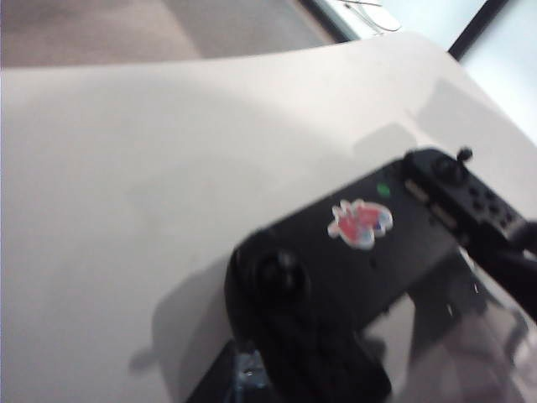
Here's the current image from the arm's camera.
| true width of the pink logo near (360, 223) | 3.9 cm |
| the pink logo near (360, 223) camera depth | 25.4 cm |
